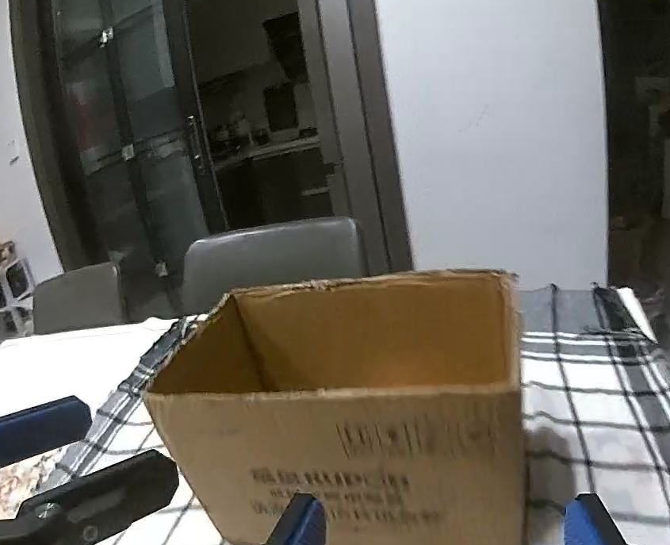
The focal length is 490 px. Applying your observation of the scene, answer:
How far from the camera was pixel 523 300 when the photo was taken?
60.7 centimetres

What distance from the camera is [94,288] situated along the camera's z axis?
0.977m

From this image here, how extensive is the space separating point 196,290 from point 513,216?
3.020ft

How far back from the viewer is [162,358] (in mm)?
718

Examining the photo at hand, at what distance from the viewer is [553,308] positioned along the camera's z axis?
1.873ft

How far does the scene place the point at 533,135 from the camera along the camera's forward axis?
1247 millimetres

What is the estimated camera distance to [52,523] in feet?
0.317

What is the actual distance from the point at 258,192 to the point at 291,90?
2.925 ft

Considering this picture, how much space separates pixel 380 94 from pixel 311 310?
1.104 m

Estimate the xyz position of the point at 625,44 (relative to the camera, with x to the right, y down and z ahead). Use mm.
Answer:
(1952, -1807, 2859)

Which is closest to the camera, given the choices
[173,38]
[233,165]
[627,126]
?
[173,38]

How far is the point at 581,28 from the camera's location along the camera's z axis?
3.551 ft

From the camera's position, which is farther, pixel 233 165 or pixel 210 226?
pixel 233 165

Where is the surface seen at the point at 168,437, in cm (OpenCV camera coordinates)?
(-11.4, 10.1, 29.7)

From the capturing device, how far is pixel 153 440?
0.512 meters

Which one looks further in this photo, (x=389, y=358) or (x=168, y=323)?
(x=168, y=323)

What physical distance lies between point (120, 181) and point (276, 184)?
188.0 cm

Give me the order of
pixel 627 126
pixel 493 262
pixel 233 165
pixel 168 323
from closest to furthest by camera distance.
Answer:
pixel 168 323
pixel 493 262
pixel 627 126
pixel 233 165

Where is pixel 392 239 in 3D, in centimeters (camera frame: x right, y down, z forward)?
(17.7, -10.2, 151.6)

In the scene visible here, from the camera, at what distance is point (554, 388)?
42.7 centimetres

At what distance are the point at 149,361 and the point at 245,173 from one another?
3205 mm

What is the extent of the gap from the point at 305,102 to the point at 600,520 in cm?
402.6

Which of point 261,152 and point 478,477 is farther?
point 261,152
